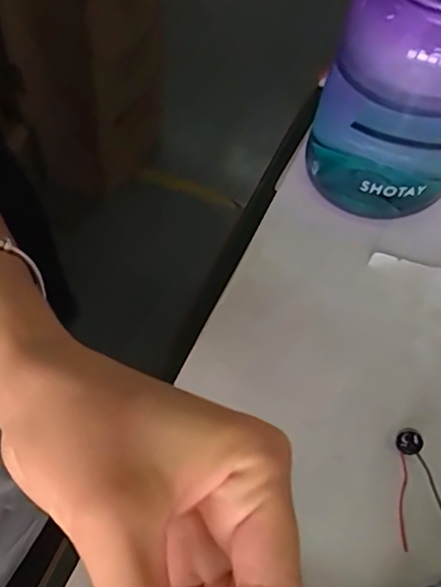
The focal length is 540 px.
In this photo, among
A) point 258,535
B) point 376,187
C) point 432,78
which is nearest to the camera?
point 258,535

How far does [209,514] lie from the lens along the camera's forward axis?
145 mm

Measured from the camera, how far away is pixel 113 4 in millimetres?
1170

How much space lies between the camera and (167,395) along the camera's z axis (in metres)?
0.157

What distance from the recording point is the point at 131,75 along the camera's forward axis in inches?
48.66

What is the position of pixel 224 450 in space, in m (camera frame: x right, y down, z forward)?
(0.000, 0.044, 0.146)

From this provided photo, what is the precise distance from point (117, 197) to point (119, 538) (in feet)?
4.150

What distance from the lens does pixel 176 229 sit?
141.9 centimetres

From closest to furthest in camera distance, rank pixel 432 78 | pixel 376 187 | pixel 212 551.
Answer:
pixel 212 551
pixel 432 78
pixel 376 187

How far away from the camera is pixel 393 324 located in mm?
322

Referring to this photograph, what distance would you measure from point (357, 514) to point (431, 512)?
0.032 meters

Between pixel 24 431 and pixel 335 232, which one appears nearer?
pixel 24 431

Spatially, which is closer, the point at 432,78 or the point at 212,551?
the point at 212,551

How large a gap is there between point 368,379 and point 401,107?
0.133m

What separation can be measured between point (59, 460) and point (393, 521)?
0.184 meters

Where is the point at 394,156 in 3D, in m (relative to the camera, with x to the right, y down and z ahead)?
(0.101, -0.078, 0.379)

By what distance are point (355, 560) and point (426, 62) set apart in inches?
9.02

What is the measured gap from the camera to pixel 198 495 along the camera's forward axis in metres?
0.141

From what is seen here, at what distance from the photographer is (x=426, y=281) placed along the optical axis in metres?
0.332

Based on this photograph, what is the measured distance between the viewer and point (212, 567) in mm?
153

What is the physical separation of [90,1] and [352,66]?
103.6cm

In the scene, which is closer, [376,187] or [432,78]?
[432,78]

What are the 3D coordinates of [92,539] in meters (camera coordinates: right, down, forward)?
(-0.032, 0.062, 0.125)
